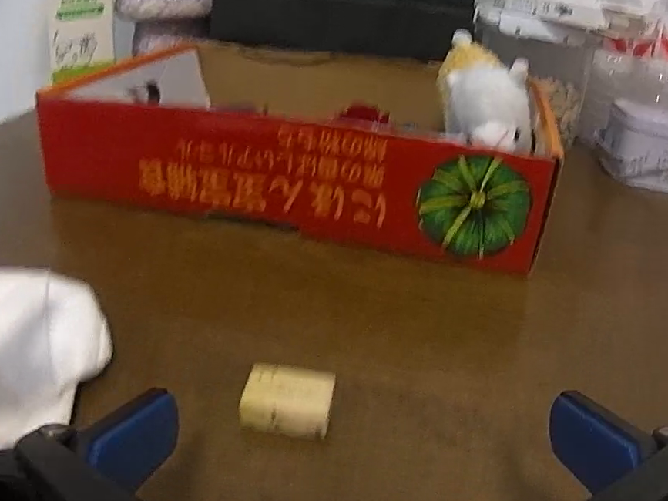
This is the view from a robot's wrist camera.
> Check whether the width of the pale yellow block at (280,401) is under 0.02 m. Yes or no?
no
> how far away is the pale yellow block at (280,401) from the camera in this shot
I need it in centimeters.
19.3 cm from the camera.
